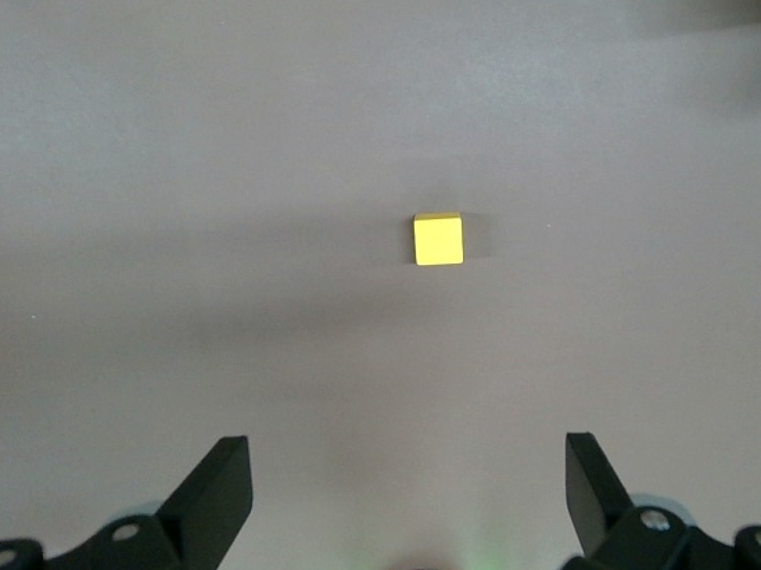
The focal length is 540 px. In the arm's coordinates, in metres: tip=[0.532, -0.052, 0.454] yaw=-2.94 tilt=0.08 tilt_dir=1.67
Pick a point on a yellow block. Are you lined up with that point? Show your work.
Yellow block: pixel (435, 232)
Going straight down, the gripper lands at: (432, 232)
Gap right in the image ≈ 0.003 m
Gap up in the image ≈ 0.000 m
Image right, in the arm's axes = (cos(yaw), sin(yaw)) = (cos(-2.94), sin(-2.94)) = (-0.980, -0.200)
Image up, in the arm's axes = (-sin(yaw), cos(yaw)) = (0.200, -0.980)
Move = gap right × image right + gap up × image up = 0.003 × (-0.980, -0.200) + 0.000 × (0.200, -0.980) = (-0.003, -0.001) m
Target = tip + move = (0.532, -0.052) + (-0.003, -0.001) = (0.529, -0.053) m
Length of the move = √((-0.003)² + (-0.001)²) = 0.003 m
Lined up (within 0.02 m)? 0.003 < 0.02, so yes
